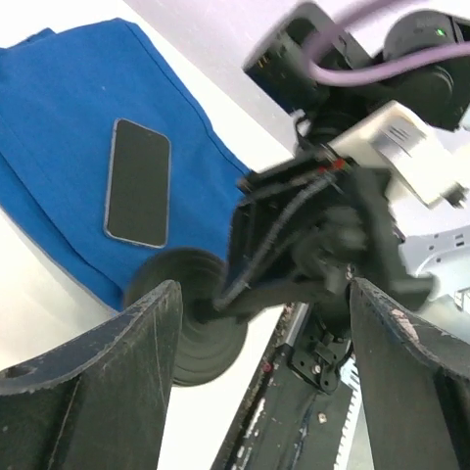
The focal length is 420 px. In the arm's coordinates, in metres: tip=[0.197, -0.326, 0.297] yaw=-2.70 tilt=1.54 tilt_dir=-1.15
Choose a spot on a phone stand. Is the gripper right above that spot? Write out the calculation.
Phone stand: pixel (211, 345)
Where the gripper would land: (74, 442)
Error right in the image: about 0.063 m
Error up in the image: about 0.058 m
Image right, in the arm's axes = (cos(yaw), sin(yaw)) = (cos(-2.70), sin(-2.70)) = (-0.904, -0.427)
Image up, in the arm's axes = (-sin(yaw), cos(yaw)) = (0.427, -0.904)
Move = error right * image right + error up * image up = 0.063 * (-0.904, -0.427) + 0.058 * (0.427, -0.904) = (-0.032, -0.079) m
Goal = tip + move = (0.197, -0.326) + (-0.032, -0.079) = (0.165, -0.405) m
Distance to move = sqrt((-0.032)^2 + (-0.079)^2) = 0.085 m
Lined up (within 0.02 m)? 0.085 >= 0.02, so no
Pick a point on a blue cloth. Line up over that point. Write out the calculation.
Blue cloth: pixel (29, 100)
Where the gripper would land: (74, 442)
Error right in the image: about -0.132 m
Error up in the image: about 0.288 m
Image right, in the arm's axes = (cos(yaw), sin(yaw)) = (cos(-2.70), sin(-2.70)) = (-0.904, -0.427)
Image up, in the arm's axes = (-sin(yaw), cos(yaw)) = (0.427, -0.904)
Move = error right * image right + error up * image up = -0.132 * (-0.904, -0.427) + 0.288 * (0.427, -0.904) = (0.242, -0.204) m
Goal = tip + move = (0.197, -0.326) + (0.242, -0.204) = (0.439, -0.530) m
Distance to move = sqrt(0.242^2 + (-0.204)^2) = 0.317 m
Already lined up (within 0.02 m)? 0.317 >= 0.02, so no
